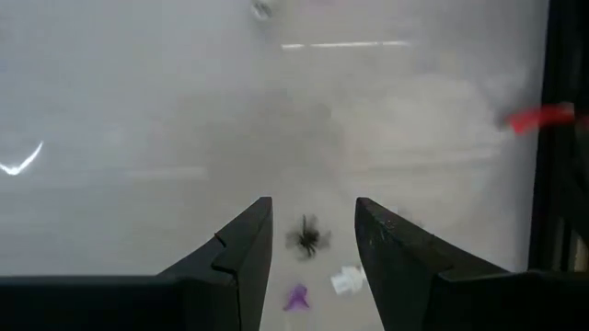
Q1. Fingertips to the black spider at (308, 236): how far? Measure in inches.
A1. 4.9 inches.

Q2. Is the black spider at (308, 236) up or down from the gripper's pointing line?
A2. Down.

